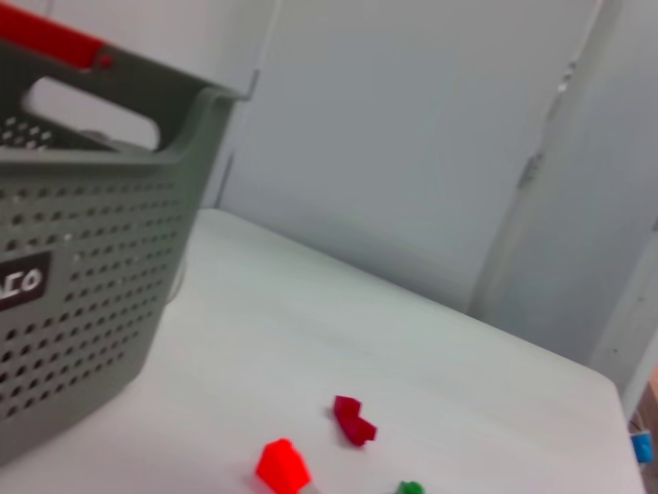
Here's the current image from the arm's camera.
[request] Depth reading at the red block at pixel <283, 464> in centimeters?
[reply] ~35.0 centimetres
